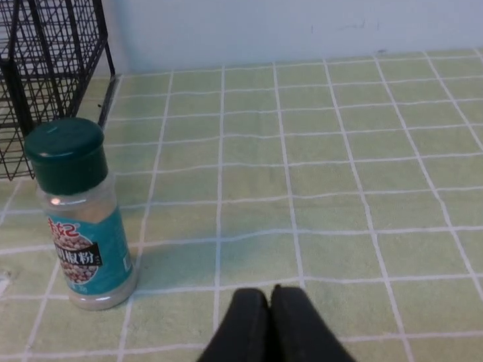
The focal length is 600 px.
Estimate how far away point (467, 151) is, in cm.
44.2
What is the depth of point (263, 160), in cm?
44.6
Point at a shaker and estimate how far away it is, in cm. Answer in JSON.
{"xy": [82, 213], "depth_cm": 29.6}
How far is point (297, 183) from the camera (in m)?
0.420
